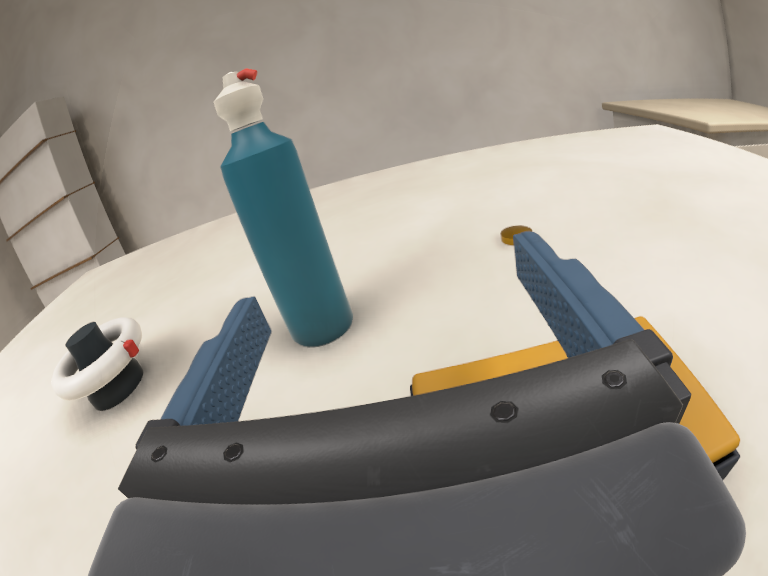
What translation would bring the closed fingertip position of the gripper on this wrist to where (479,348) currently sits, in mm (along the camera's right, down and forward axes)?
(68, 44, 104)

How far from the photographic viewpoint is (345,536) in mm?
43

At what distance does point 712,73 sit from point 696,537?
2.900m

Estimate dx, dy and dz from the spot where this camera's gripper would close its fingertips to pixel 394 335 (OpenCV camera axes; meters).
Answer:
(0.008, 0.039, 0.144)

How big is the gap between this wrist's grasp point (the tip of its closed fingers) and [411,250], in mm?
280

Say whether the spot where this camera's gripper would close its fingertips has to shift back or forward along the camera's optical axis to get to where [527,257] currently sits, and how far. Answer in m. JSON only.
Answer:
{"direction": "back", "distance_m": 0.026}

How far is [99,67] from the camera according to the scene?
56.74 inches

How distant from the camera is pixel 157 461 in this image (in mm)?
63

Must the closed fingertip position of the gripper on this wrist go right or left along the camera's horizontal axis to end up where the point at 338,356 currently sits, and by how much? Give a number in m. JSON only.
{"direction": "left", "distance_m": 0.037}

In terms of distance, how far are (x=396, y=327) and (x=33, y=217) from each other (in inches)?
97.00

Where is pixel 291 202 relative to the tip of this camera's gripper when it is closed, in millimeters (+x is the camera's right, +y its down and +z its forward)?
(-66, -60, 100)

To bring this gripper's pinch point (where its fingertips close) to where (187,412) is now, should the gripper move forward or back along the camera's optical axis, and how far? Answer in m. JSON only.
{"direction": "back", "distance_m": 0.057}

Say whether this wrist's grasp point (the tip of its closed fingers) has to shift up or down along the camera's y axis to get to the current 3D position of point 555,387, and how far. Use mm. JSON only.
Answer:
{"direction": "down", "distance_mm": 18}

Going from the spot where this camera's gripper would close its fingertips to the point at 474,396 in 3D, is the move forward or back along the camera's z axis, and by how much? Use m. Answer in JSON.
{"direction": "back", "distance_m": 0.091}

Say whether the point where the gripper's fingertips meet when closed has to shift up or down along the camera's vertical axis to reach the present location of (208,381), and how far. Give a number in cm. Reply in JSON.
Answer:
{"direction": "down", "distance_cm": 3.1}

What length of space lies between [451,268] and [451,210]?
0.560 feet

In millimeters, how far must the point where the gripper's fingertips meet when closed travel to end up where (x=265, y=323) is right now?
56

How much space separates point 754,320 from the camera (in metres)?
0.180

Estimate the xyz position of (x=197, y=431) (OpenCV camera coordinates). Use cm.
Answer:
(-4.1, 3.1, 6.9)

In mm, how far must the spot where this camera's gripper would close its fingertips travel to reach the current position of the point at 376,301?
197
